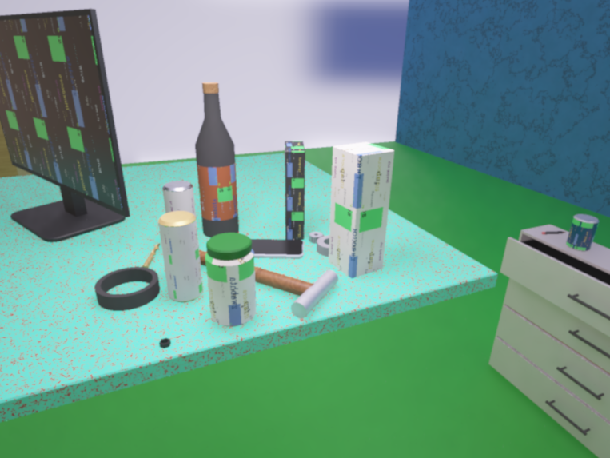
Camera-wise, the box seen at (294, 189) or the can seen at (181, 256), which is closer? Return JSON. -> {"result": "can"}
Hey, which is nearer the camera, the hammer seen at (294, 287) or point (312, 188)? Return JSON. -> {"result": "hammer seen at (294, 287)"}
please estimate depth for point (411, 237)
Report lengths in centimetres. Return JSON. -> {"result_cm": 87.3}
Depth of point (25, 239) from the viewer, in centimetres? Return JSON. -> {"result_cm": 84.2}
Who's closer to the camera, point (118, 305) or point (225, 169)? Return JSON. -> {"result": "point (118, 305)"}
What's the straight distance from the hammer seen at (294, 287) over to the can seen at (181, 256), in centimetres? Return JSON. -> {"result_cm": 17.8}
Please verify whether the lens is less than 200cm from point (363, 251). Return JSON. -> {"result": true}
